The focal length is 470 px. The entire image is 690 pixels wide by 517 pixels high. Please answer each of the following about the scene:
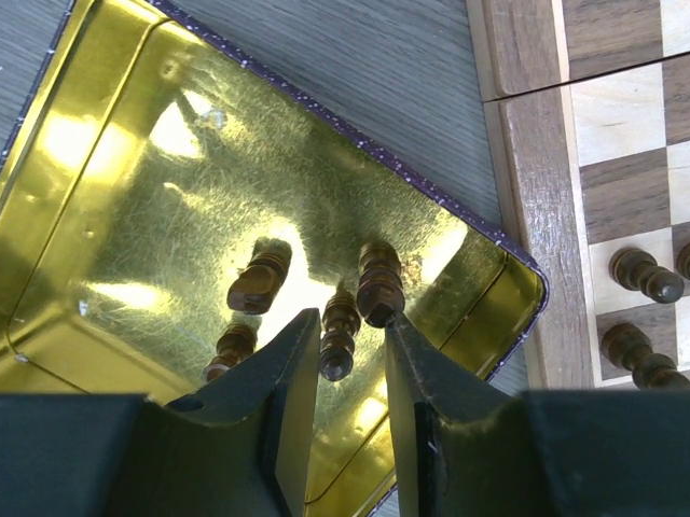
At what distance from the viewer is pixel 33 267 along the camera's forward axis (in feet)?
0.667

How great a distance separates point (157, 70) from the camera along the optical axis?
0.180 metres

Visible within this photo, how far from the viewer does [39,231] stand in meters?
0.191

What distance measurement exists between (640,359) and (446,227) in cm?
8.5

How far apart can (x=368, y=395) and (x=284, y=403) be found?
142 mm

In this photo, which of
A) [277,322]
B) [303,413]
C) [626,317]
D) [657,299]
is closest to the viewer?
[303,413]

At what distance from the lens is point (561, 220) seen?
0.169m

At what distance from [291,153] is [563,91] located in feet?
0.332

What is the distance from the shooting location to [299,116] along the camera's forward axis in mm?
181

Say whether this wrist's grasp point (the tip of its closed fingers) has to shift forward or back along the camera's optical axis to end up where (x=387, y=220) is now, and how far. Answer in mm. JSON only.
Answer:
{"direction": "forward", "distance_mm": 43}

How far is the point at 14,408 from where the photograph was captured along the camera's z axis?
0.111 feet

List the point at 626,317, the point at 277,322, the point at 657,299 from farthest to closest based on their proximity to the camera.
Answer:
the point at 277,322 → the point at 626,317 → the point at 657,299

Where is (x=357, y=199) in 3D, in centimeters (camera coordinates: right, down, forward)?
(0.5, -2.4, 19.0)

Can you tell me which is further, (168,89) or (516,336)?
(168,89)

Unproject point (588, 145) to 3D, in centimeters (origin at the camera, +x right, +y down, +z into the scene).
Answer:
(8.5, -4.0, 16.1)

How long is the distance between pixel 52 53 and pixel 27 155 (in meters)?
0.036

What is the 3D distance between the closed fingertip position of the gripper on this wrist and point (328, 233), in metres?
0.055

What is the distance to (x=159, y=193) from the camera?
7.62 inches

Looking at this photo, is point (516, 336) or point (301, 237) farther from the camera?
point (301, 237)

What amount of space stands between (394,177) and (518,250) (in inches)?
2.44

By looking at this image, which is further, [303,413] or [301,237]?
[301,237]

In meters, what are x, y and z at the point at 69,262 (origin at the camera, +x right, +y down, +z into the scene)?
(-0.119, 0.002, 0.204)

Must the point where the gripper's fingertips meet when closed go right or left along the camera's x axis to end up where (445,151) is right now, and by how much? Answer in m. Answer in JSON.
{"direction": "right", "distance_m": 0.040}

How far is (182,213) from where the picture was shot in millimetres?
195

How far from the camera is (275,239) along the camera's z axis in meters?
0.197

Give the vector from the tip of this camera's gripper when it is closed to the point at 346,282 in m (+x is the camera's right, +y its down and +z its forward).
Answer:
(-0.001, -0.009, 0.052)
